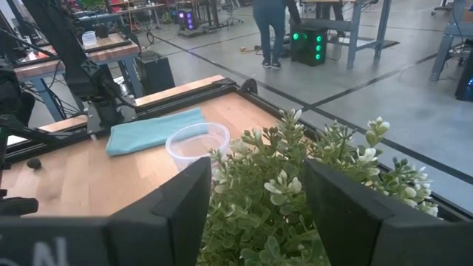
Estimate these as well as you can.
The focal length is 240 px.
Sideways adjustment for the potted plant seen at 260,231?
right: 0.2 cm
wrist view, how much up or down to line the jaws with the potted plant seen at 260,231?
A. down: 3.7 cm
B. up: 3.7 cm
A.
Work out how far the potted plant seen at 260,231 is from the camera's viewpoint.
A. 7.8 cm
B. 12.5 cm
B.
